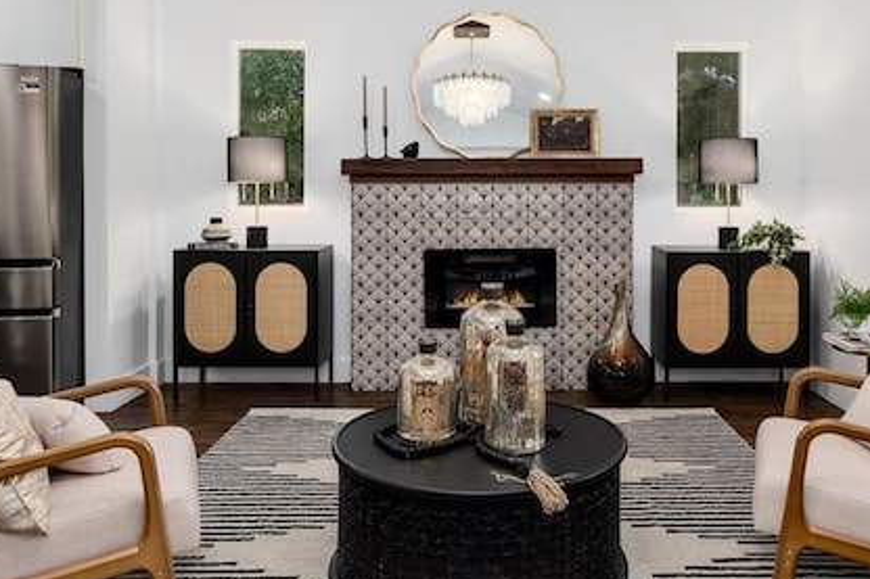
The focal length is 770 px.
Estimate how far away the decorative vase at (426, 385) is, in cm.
235.0
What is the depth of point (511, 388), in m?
2.279
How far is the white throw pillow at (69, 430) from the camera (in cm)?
217.4
